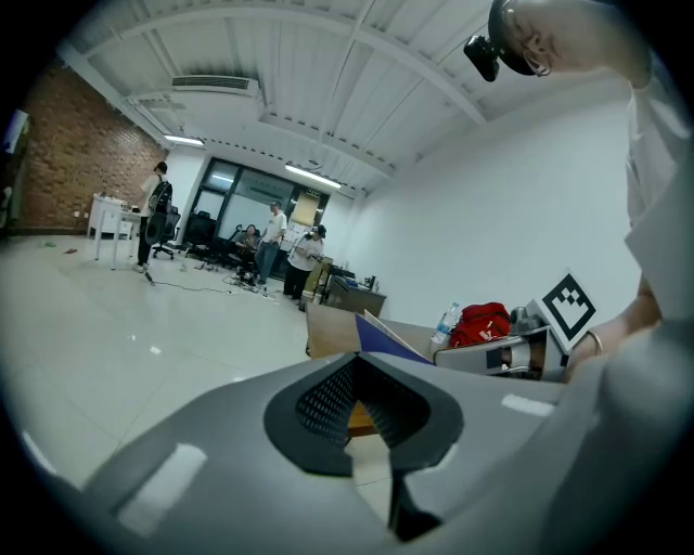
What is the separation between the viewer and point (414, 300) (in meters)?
1.475

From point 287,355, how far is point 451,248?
5.602ft

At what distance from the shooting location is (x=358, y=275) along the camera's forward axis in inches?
109.36

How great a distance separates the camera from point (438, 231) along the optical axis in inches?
56.01

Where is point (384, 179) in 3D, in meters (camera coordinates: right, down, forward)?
(0.697, -1.967, 3.011)

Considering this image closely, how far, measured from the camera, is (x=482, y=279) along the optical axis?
94.4 cm

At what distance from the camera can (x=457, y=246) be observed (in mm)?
1198

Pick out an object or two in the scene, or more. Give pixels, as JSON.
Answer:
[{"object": "blue cover", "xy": [385, 339]}]

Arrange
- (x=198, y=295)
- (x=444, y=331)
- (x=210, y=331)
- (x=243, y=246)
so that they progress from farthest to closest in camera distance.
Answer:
(x=243, y=246) → (x=198, y=295) → (x=210, y=331) → (x=444, y=331)

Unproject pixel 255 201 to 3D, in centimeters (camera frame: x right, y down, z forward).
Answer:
(-237.3, -187.9, 356.0)

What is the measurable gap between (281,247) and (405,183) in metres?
3.104

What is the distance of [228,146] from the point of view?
2749 mm

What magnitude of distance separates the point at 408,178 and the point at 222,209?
4195mm

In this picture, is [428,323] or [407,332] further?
[428,323]

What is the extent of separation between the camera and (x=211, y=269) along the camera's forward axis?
2.632 metres

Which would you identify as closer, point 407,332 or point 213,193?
point 407,332

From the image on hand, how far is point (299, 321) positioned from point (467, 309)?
191.4 centimetres

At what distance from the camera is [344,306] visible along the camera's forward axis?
1766 mm
